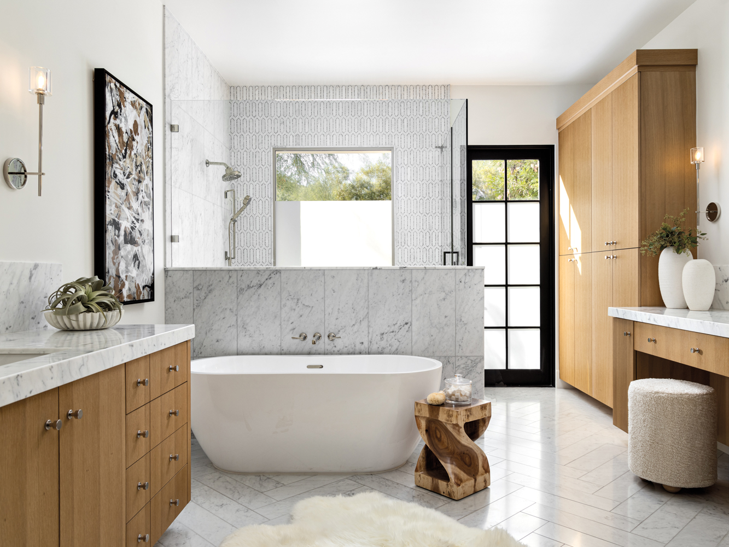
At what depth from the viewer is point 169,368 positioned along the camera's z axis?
6.17ft

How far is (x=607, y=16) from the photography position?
11.0ft

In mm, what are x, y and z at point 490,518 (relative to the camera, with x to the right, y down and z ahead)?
(527, 1023, 2101)

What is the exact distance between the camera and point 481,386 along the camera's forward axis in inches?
125

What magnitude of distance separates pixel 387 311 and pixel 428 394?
2.37 feet

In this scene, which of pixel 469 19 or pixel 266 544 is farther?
pixel 469 19

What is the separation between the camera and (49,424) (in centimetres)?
117

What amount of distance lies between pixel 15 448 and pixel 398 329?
2.33 meters

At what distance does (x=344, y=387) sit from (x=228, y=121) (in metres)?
2.41

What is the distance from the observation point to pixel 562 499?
2.30m

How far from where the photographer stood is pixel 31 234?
6.45 feet

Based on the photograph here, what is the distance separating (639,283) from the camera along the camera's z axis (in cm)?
321

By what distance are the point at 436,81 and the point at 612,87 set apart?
1.61 metres

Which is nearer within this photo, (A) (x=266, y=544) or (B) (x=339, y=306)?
(A) (x=266, y=544)

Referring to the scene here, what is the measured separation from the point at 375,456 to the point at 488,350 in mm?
2409

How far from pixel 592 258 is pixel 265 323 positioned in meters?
2.52

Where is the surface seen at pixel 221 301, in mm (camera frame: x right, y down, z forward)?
(-908, 176, 3251)

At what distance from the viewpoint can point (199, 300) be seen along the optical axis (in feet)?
10.7

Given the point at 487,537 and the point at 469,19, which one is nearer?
the point at 487,537

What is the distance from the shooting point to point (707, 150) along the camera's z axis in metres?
3.06

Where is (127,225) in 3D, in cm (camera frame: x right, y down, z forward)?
(-125, -25, 272)

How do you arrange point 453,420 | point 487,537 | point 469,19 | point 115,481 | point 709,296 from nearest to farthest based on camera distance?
point 115,481, point 487,537, point 453,420, point 709,296, point 469,19

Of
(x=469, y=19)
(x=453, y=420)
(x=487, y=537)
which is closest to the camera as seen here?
(x=487, y=537)
